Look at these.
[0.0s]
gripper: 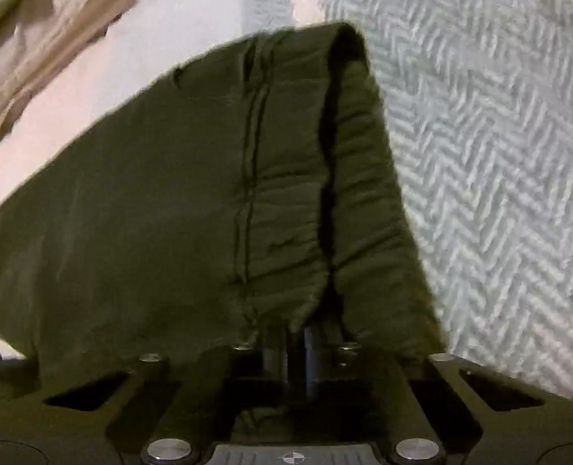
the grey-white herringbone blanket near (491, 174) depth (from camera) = 7 inches
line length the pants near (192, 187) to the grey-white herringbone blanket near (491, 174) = 6 inches
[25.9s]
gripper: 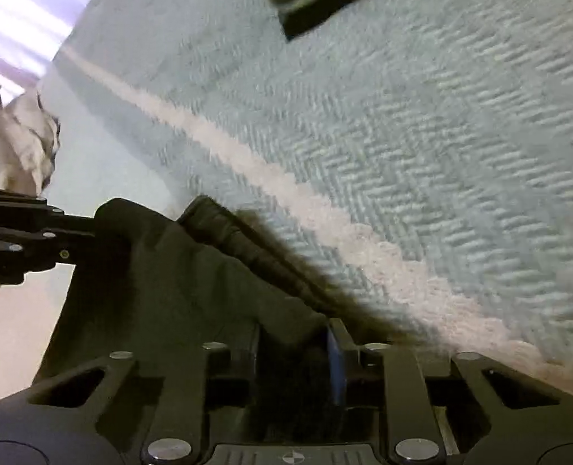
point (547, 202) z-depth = 6 inches
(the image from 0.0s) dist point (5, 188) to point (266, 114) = 21 inches
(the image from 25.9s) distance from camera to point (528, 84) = 6 inches
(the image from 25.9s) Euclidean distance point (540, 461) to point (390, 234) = 6 inches
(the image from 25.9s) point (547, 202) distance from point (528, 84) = 2 inches
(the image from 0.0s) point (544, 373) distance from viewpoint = 5 inches
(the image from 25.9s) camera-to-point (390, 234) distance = 8 inches
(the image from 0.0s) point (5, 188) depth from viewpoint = 21 inches
